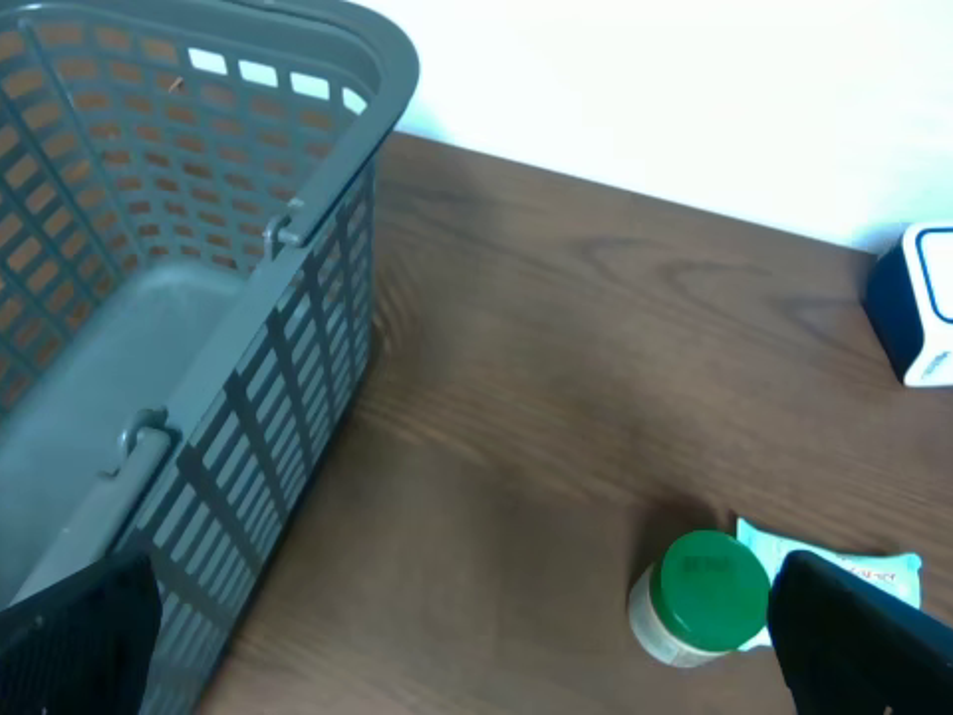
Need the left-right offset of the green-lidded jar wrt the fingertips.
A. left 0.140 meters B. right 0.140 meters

B.

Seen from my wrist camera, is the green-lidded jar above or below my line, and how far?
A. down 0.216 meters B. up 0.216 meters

A.

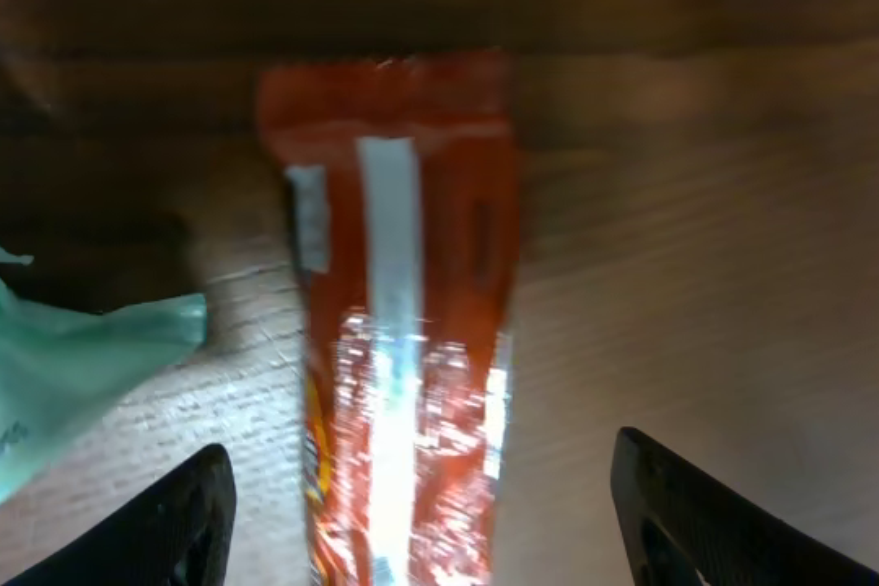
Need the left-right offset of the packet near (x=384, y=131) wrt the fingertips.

Left 0.005 meters

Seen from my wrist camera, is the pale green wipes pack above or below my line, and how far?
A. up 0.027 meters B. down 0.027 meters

A.

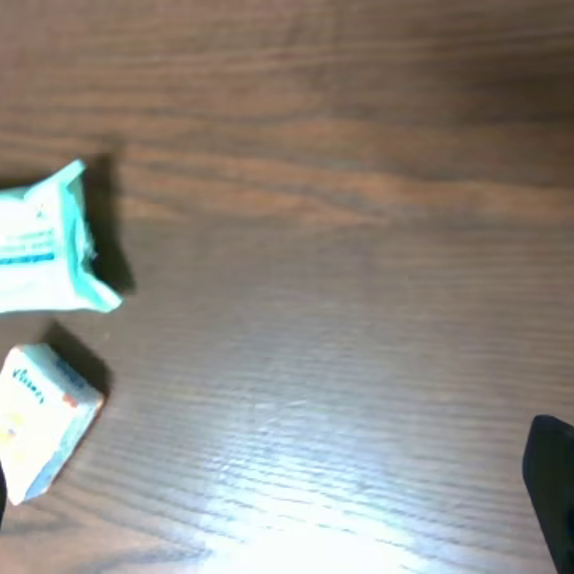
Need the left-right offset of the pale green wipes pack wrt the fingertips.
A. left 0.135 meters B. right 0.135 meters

A.

